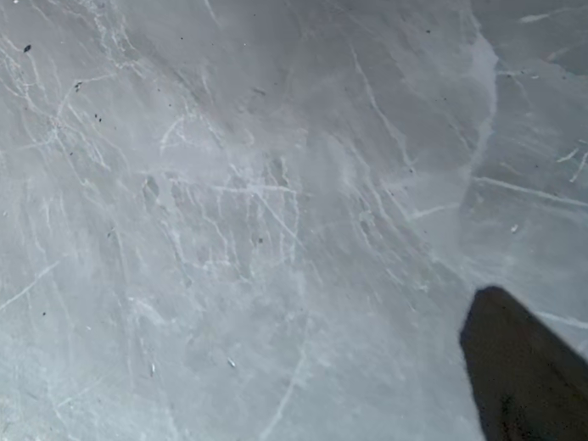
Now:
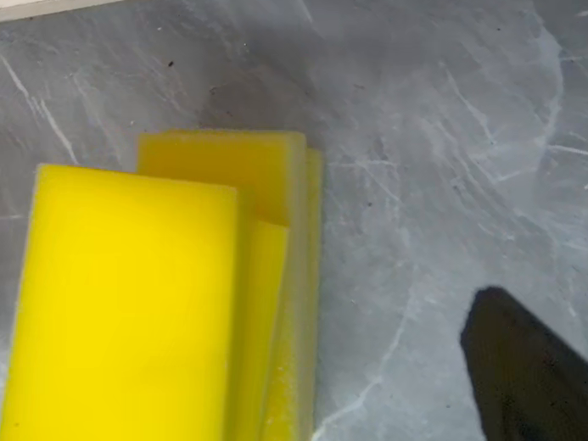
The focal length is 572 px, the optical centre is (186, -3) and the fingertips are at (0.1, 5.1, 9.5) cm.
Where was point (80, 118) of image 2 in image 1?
out of view
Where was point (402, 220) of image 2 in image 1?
[298, 262]
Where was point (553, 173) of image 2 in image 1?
[477, 211]
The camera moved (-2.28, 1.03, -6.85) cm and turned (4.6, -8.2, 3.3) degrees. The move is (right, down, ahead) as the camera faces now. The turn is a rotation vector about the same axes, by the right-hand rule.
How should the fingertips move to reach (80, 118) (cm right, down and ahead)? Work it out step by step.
Same point in image 1: out of view, so can't triangulate
Depth by eye ≈ 33.4 cm
Right of the camera ≈ -6.2 cm
Down from the camera ≈ 6.6 cm
Offset = (right, down, depth) - fingertips = (-6.2, 6.6, 33.4) - (0.1, 5.1, 9.5) = (-6.3, 1.5, 23.9) cm
Would closing now pinch that exact spot? no
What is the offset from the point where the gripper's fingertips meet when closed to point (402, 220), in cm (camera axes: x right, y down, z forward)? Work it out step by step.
Same point in image 1: (298, 262)
Lens distortion: small
Without the rotation = (298, 262) rotated by (-4.6, 8.2, -3.3) degrees = (411, 323)
Parallax in y = 323 - 220 = 103 px
Pixels from centre = 323 - (-3) = 326 px
Depth = (focal length * move down - pixels from centre * move ahead) / parallax = (572 * 1.03 - 326 * (-6.85)) / 103 = (589.16 - (-2233.1)) / 103 = 2822.26 / 103 = 27.4 cm
Right of the camera ≈ 10.4 cm
Down from the camera ≈ 10.0 cm
Offset = (right, down, depth) - fingertips = (10.4, 10.0, 27.4) - (0.1, 5.1, 9.5) = (10.3, 4.9, 17.9) cm
Would closing now pinch that exact spot? no
